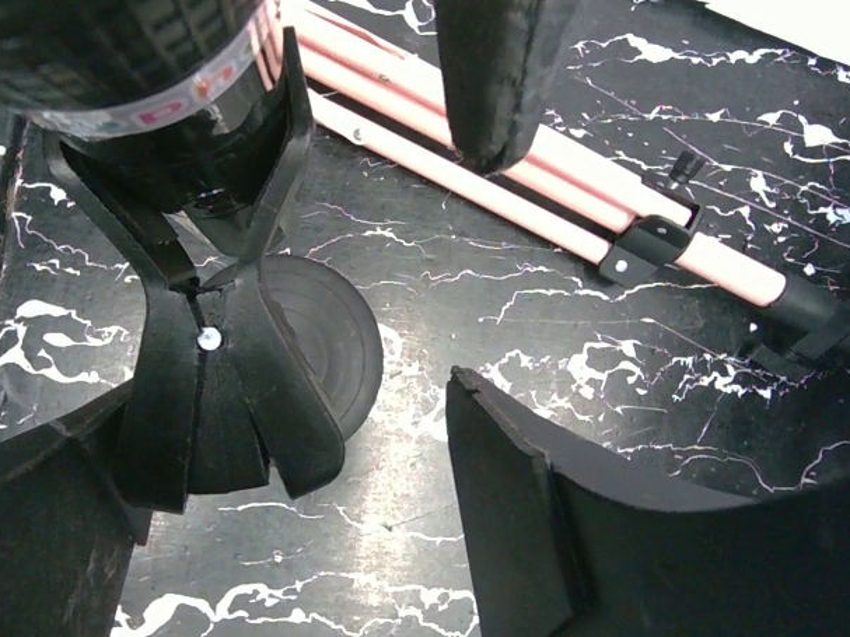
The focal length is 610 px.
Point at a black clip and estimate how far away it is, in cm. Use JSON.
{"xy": [653, 242], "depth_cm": 30.2}
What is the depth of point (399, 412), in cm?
32.3
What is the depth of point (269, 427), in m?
0.109
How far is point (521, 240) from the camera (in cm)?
33.5
